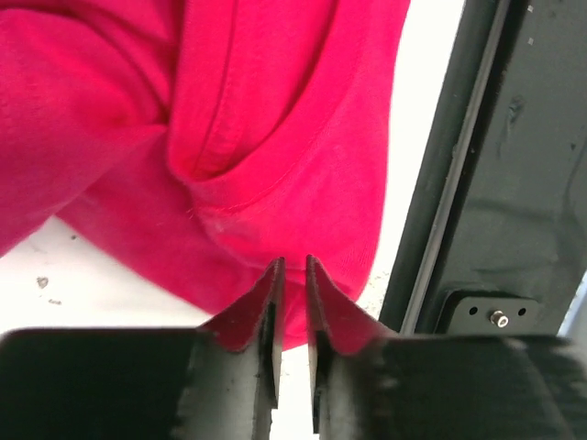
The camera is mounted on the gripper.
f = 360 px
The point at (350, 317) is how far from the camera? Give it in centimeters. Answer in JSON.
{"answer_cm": 8.5}

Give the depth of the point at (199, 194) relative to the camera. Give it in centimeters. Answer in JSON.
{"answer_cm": 15.4}

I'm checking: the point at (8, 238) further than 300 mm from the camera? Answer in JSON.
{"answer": false}

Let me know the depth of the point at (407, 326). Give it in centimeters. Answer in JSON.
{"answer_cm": 23.7}

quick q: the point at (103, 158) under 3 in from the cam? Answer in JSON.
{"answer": false}

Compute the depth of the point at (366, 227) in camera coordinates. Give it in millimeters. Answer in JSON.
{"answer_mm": 188}

